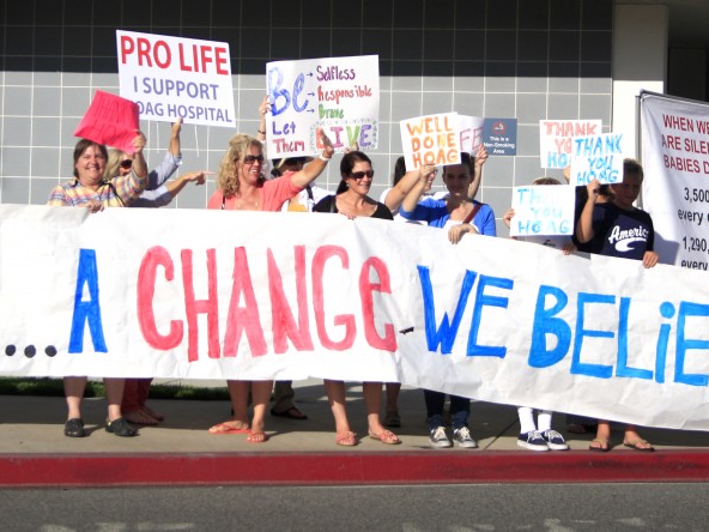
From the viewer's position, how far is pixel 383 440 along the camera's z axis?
26.0 feet

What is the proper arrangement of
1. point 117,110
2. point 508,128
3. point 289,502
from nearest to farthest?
point 289,502, point 117,110, point 508,128

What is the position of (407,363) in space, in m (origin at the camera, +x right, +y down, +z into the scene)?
(0.30, 0.55, 7.81)

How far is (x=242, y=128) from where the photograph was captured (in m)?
14.1

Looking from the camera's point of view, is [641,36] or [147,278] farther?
[641,36]

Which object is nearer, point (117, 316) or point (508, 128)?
point (117, 316)

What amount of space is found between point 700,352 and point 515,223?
4.31ft

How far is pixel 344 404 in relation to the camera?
26.4 feet

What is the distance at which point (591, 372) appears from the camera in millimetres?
7999

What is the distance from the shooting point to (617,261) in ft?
26.4

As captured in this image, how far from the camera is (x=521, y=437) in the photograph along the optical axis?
802cm

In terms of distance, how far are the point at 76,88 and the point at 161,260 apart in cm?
659

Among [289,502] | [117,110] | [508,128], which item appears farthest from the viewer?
[508,128]

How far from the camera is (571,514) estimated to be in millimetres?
6669

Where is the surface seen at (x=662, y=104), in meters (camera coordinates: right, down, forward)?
(2.10, -1.10, 9.42)

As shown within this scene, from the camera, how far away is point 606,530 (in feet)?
20.7

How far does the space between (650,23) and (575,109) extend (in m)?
1.14

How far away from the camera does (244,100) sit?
14.0 metres

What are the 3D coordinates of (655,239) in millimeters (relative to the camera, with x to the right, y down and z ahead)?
(2020, -181, 9284)

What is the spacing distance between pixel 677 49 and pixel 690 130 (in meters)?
9.32

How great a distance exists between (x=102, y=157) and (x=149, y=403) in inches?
80.1

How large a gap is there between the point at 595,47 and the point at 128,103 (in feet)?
22.0

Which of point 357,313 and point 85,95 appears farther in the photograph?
point 85,95
